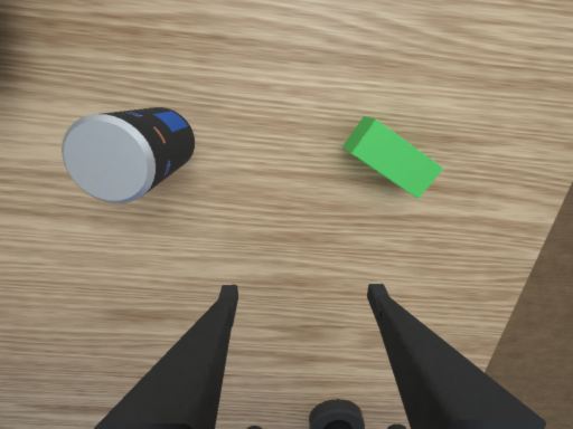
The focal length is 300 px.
As the crow flies, the can at (125, 152) to the surface at (5, 301) is 36.2 cm.
From the viewpoint, the block at (392, 156) is farther than the can at (125, 152) by approximately 8.3 cm.
Comparing the surface at (5, 301) with the surface at (405, 93), the nearer to the camera is the surface at (405, 93).
The estimated depth of the surface at (49, 99) from the camera is 31.2 cm.
Of the two, the surface at (449, 340) and the surface at (475, 44), the farther is the surface at (449, 340).
The distance from the camera to the surface at (413, 301) is 41.9 cm.
